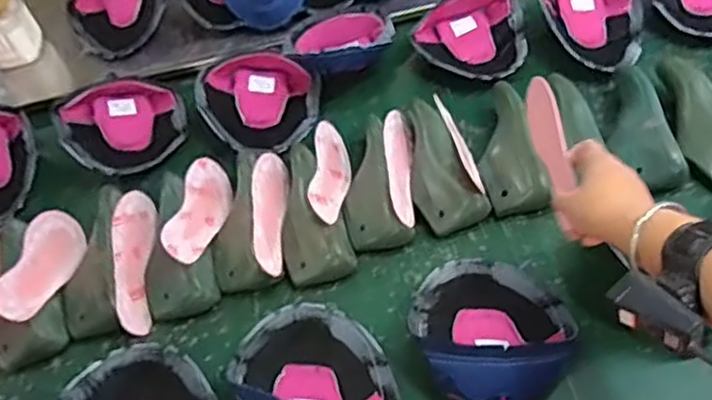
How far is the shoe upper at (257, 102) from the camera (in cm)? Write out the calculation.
Opposite edges: (195, 102), (319, 102)
Physical size ≈ 17.1 cm
Size in the image = 319 − 195 = 124 px
Focal length ≈ 680 px
Depth = focal length × physical size ÷ size in the image = 680 × 17.1 ÷ 124 = 93.8 cm
